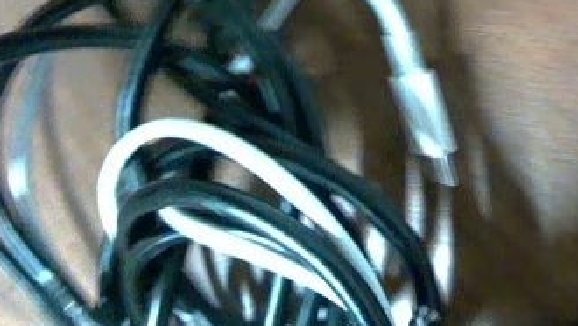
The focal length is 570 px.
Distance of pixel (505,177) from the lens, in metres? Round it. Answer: 0.11 m
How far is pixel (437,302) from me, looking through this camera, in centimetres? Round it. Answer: 10 cm
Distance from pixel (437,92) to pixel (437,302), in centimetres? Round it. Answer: 4 cm
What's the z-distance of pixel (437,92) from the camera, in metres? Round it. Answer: 0.11 m
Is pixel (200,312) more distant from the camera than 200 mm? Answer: no
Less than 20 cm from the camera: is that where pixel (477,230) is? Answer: yes
